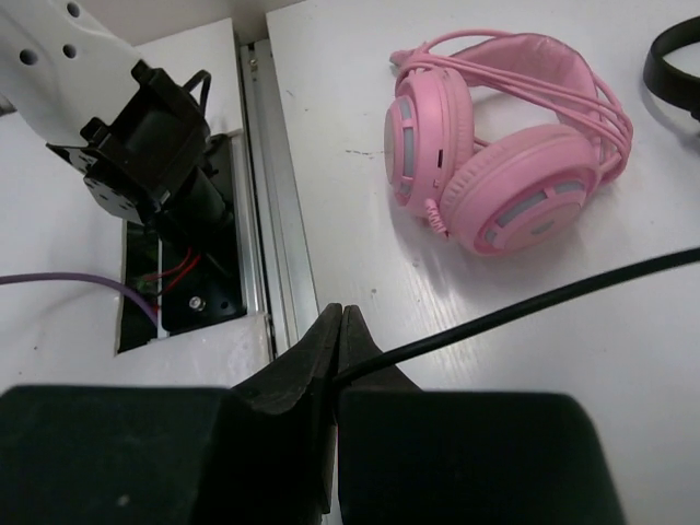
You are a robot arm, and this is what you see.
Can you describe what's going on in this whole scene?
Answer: A pair of pink headphones with its cord wrapped around it rests on a white surface. To the left, a white and black mechanical arm is mounted by an opening with wires inside, next to a metal rail. Dark gripper jaws and a black cable cross the foreground, and part of a black curved object shows at the right edge.
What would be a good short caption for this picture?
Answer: A gripper's view of pink headphones on a white work surface.
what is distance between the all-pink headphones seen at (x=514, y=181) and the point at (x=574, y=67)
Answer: 6.8 inches
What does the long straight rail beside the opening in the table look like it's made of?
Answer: It looks like it's made of silvery metal, possibly aluminium.
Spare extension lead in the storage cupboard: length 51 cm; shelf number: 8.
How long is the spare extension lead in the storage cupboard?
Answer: 51 cm
